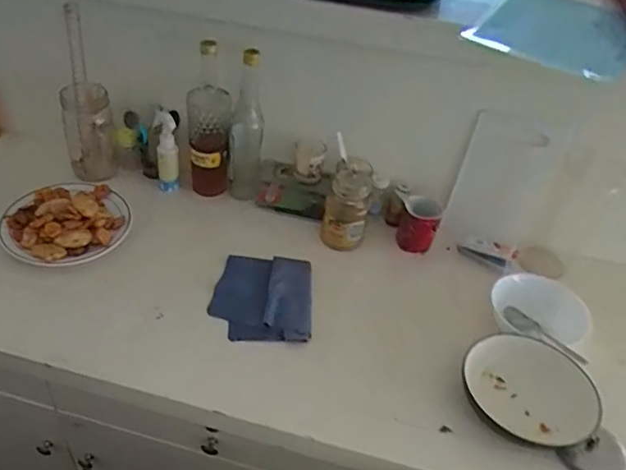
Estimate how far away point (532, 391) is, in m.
0.72
